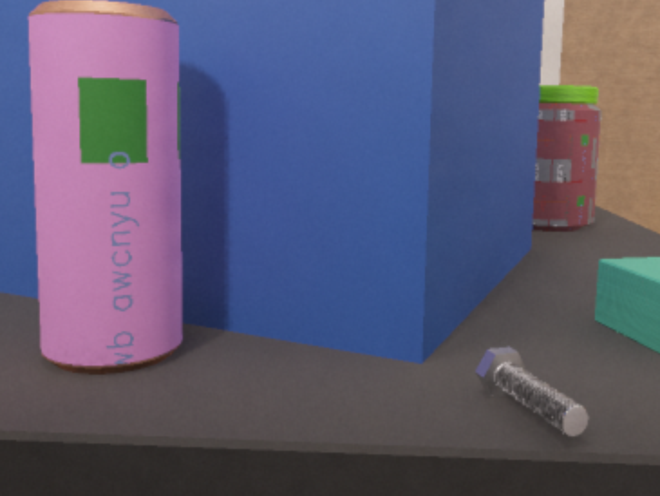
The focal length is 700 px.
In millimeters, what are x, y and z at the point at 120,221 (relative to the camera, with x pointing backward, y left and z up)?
(-251, 75, 10)

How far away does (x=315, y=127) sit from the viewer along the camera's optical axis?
0.918 ft

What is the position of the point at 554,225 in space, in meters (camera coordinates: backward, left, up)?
(-0.576, -0.187, 0.019)

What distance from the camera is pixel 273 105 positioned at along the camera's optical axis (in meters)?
0.29

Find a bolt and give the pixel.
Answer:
(539, 397)

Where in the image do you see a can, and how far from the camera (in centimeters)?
(107, 183), 24.7 centimeters

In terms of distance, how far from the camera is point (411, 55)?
0.845 feet

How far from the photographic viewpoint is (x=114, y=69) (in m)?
0.24

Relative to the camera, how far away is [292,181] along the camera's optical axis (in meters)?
0.29

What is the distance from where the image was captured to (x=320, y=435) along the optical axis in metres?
0.22

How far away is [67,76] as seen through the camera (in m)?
0.24

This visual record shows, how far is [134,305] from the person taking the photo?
25.9 cm
